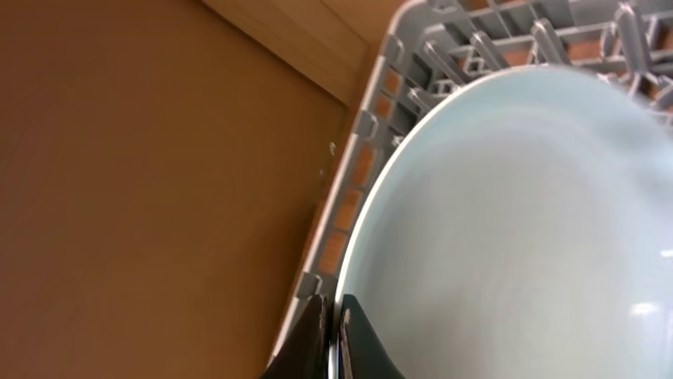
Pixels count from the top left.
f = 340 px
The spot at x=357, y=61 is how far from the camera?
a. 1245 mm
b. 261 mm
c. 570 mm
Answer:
c. 570 mm
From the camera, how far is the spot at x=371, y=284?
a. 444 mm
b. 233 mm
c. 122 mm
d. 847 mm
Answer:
c. 122 mm
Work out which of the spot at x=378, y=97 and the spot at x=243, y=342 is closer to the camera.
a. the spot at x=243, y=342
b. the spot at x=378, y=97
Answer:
b. the spot at x=378, y=97
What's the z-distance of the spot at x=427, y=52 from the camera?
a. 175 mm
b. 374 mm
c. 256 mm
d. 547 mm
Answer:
b. 374 mm
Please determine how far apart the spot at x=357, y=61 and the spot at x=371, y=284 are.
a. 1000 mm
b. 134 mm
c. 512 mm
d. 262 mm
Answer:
c. 512 mm
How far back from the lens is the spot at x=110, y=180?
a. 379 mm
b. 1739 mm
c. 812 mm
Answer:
a. 379 mm
